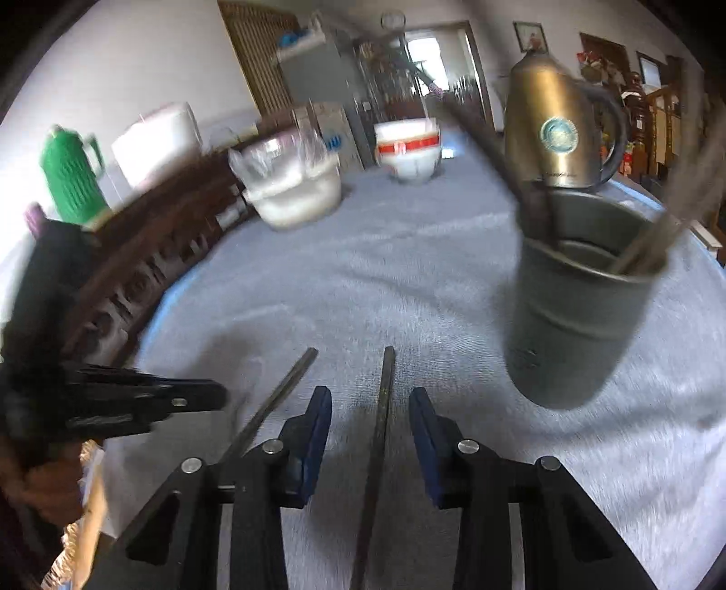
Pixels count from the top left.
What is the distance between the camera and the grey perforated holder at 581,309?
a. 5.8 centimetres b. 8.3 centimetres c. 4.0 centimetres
b. 8.3 centimetres
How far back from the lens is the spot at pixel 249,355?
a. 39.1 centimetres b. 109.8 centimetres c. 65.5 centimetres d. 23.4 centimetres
d. 23.4 centimetres
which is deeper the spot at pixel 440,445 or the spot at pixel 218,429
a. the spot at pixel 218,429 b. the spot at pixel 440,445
a. the spot at pixel 218,429
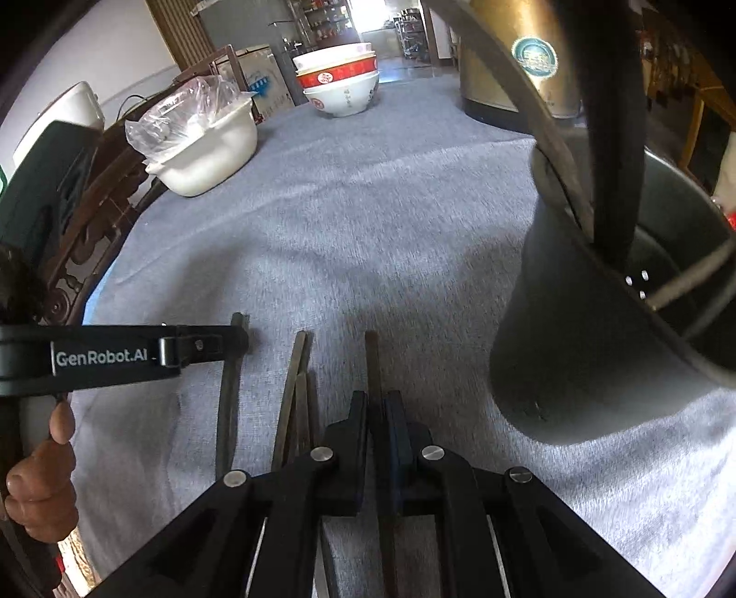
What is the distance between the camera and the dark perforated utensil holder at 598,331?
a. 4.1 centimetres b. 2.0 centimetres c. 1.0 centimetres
a. 4.1 centimetres
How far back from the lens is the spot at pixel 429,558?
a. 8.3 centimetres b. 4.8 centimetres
a. 8.3 centimetres
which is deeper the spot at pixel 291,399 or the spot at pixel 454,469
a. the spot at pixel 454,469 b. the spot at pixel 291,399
b. the spot at pixel 291,399
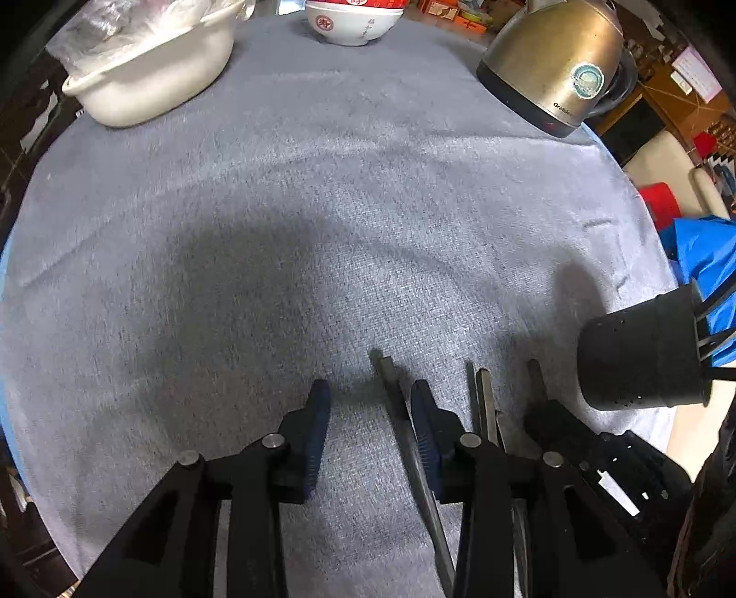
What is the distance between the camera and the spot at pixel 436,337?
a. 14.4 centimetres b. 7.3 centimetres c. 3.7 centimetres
a. 14.4 centimetres
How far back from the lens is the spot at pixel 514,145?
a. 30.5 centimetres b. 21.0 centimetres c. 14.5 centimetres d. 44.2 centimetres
b. 21.0 centimetres
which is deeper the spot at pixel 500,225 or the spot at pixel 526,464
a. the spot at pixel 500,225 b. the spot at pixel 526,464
a. the spot at pixel 500,225
